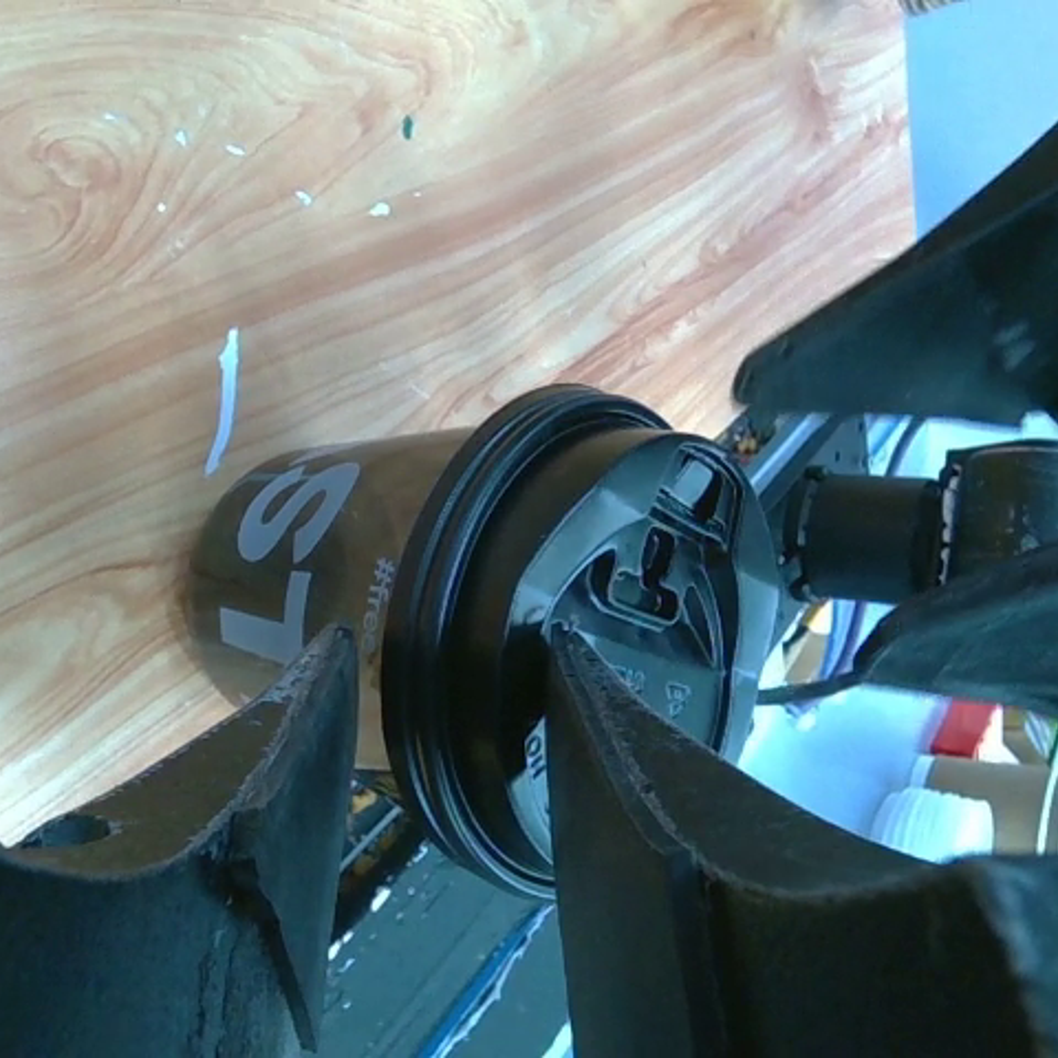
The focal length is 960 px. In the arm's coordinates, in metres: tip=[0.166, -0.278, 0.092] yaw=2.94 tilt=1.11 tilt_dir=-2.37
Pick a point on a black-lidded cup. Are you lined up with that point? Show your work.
Black-lidded cup: pixel (457, 538)
Going straight down, the gripper lands at: (147, 598)
Error right in the picture ≈ -0.005 m (measured in the arm's xy plane; from this camera angle, the point appears right of the landing spot)
Error up in the picture ≈ 0.018 m
Picture right, in the arm's axes = (cos(yaw), sin(yaw)) = (cos(2.94), sin(2.94)) = (-0.980, 0.200)
Picture up, in the arm's axes = (-sin(yaw), cos(yaw)) = (-0.200, -0.980)
Move = error right × picture right + error up × picture up = -0.005 × (-0.980, 0.200) + 0.018 × (-0.200, -0.980) = (0.001, -0.019) m
New position = tip + move = (0.166, -0.278) + (0.001, -0.019) = (0.167, -0.297) m
Length of the move = √(0.001² + (-0.019)²) = 0.019 m
Lined up (within 0.02 m)? 0.019 < 0.02, so yes
